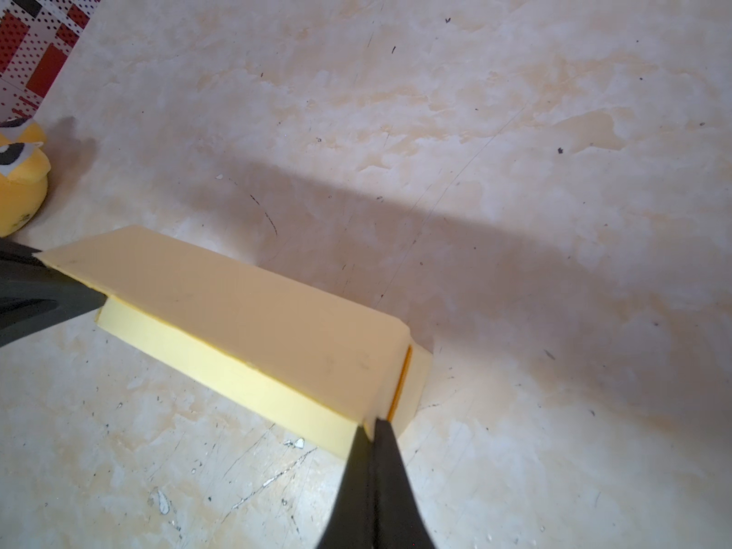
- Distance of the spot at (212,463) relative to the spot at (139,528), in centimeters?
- That's roughly 7.4 centimeters.
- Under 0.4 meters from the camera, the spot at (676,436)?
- Yes
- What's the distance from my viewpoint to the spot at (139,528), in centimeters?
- Maybe 23.3 centimeters.
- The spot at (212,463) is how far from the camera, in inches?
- 9.0 inches from the camera.
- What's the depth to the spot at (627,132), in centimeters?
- Looks like 19.8 centimeters.
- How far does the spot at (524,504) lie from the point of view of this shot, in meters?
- It's roughly 0.173 meters from the lens.
